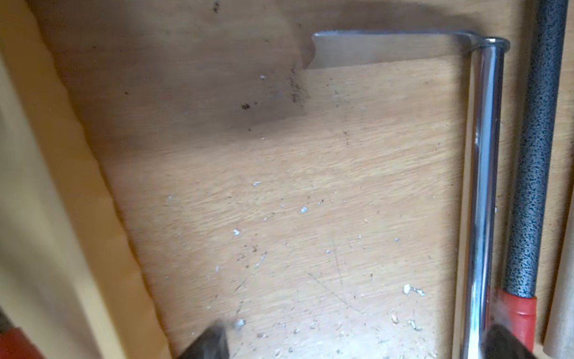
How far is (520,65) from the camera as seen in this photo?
0.668ft

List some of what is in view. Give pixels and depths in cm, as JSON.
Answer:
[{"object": "red grip", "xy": [520, 317], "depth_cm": 19.1}]

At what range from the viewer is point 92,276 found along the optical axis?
154 mm

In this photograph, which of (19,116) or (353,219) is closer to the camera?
(19,116)

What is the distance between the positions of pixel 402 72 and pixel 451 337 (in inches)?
7.15

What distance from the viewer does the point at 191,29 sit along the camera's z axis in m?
0.216

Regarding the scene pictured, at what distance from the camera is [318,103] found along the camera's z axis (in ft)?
0.698

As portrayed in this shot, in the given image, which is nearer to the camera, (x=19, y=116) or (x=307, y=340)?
(x=19, y=116)

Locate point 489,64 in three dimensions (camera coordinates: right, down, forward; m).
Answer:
(0.130, -0.069, 0.178)

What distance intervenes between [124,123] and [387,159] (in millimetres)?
172

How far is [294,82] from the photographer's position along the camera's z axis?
0.700 feet

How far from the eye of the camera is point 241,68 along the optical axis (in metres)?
0.215

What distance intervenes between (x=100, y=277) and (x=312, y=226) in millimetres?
114

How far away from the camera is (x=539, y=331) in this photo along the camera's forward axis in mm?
212

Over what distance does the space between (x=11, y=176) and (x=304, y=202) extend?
172 millimetres

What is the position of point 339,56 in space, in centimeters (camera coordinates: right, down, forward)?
(3.5, -7.4, 19.4)

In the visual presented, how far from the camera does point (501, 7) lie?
202 mm
